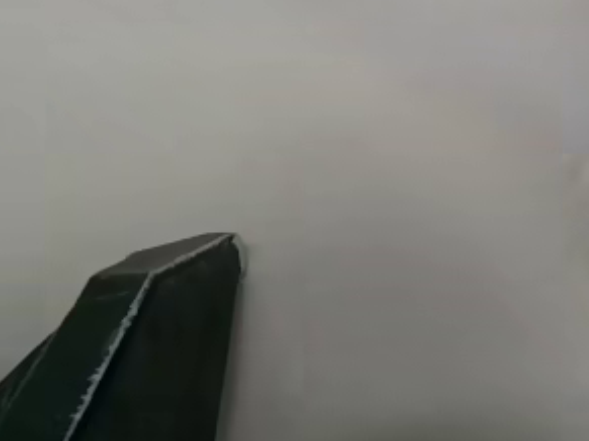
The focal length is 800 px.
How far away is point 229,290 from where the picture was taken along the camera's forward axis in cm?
9.6

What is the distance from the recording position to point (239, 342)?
101 mm

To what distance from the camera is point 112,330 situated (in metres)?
0.070

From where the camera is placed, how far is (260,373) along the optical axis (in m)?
0.100

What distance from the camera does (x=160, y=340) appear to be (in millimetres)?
74

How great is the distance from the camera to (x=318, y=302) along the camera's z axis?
4.08 inches
